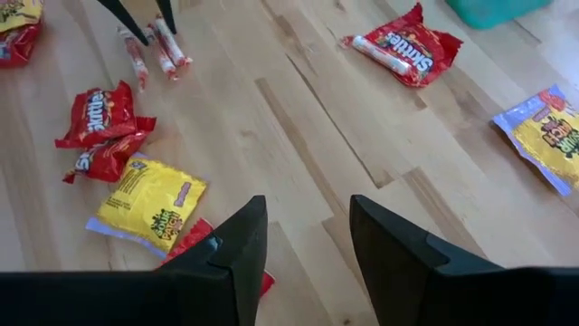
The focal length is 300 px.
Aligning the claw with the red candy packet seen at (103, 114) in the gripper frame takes 18.3 cm to the left and 0.2 cm up.
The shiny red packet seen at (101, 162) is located 21.9 cm from the end effector's fingertips.
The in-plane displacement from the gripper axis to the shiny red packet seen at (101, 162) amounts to 16.9 cm to the left and 3.2 cm down.
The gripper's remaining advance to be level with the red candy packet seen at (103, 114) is 17.4 cm.
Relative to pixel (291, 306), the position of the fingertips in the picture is higher.
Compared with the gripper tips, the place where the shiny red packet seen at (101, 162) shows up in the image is higher.
